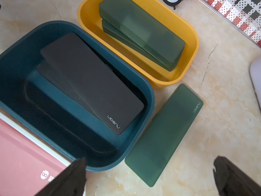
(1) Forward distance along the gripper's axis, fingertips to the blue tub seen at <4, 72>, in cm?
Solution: It's 15 centimetres.
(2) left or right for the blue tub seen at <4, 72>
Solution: Left for the blue tub seen at <4, 72>.
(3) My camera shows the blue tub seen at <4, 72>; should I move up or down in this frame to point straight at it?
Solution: Up, in its own frame.
